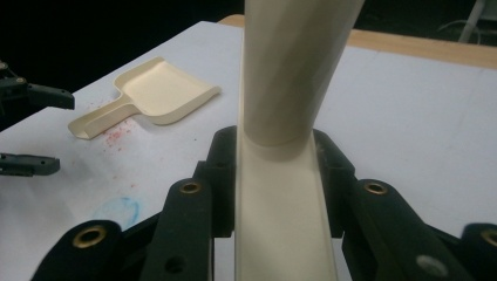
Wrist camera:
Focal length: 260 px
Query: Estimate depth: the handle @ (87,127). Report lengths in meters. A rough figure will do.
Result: Relative to the camera, the handle @ (87,127) sits at a depth of 0.33 meters.
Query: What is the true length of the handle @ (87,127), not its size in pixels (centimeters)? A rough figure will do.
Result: The object referred to as the handle @ (87,127) is roughly 9 centimeters long.
